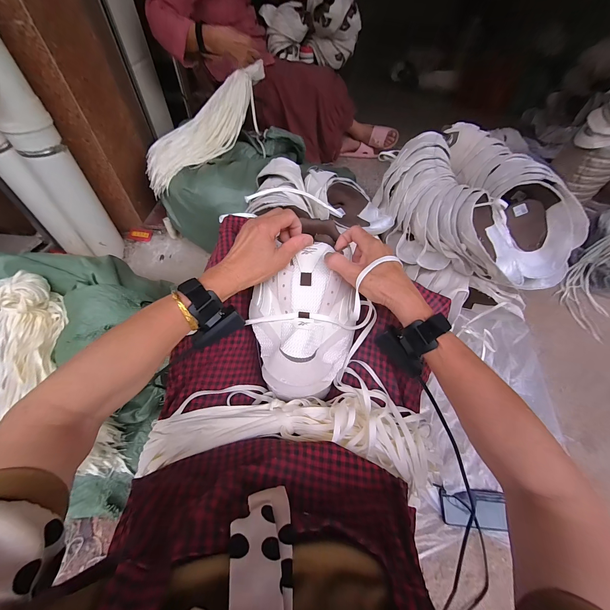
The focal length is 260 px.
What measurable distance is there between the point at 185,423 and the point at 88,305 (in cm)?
40.0

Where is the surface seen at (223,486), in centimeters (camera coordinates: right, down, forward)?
(-7.2, 16.1, 23.3)

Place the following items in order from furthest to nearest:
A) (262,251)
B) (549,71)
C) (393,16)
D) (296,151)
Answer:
(393,16) → (549,71) → (296,151) → (262,251)

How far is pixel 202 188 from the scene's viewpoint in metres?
0.739

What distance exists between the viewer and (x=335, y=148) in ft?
3.965

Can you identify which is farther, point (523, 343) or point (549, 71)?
point (549, 71)

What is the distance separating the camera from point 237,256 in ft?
1.098

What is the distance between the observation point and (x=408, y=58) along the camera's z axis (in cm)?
202.6

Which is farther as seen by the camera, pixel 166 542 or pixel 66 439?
pixel 66 439

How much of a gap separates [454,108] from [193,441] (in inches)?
94.36

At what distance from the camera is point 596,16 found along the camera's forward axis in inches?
56.15

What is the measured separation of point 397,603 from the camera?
176 millimetres

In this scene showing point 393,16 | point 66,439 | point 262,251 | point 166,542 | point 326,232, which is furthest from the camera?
point 393,16

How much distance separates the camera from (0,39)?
0.582 meters

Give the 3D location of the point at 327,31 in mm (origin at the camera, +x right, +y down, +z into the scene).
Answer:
(87, -1038, 999)

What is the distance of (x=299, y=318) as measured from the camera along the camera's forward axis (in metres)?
0.363

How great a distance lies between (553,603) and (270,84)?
1406mm

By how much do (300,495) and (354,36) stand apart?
1.482 metres

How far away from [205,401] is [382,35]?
275.8cm

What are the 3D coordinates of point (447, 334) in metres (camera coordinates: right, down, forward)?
(0.155, 0.032, 0.286)

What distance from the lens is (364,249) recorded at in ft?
1.129

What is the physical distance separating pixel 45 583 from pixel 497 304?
0.922 meters

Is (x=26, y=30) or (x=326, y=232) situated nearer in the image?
(x=326, y=232)
